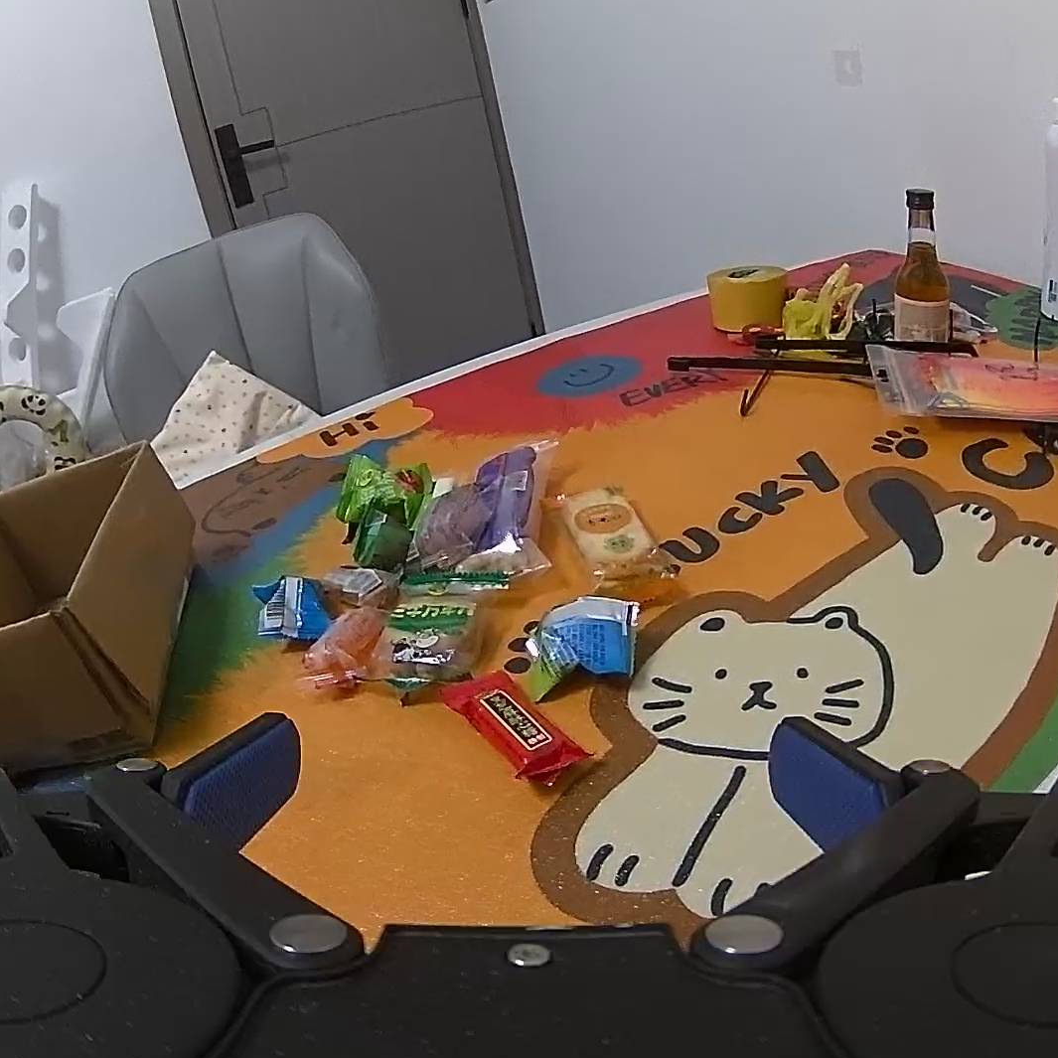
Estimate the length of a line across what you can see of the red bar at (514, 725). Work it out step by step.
Actual size: about 2.6 cm
Endpoints: (493, 747), (535, 704)
Apparent size = sqrt((535 - 493)^2 + (747 - 704)^2) = 60 px
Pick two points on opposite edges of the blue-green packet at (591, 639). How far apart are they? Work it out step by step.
Actual size: about 5.2 cm
Endpoints: (531, 657), (637, 627)
Apparent size = sqrt((637 - 531)^2 + (657 - 627)^2) = 110 px
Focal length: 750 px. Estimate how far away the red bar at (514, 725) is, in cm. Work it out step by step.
Distance = focal length * actual size / apparent size = 750 * 2.6 / 60 = 32.5 cm
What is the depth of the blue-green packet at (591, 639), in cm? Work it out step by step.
Distance = focal length * actual size / apparent size = 750 * 5.2 / 110 = 35.5 cm
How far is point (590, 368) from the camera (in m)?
0.67
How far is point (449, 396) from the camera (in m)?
0.68
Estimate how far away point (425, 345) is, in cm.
218.8
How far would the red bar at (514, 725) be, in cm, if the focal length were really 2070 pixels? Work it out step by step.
Distance = focal length * actual size / apparent size = 2070 * 2.6 / 60 = 89.7 cm
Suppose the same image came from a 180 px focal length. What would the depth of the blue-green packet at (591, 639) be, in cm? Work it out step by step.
Distance = focal length * actual size / apparent size = 180 * 5.2 / 110 = 8.5 cm
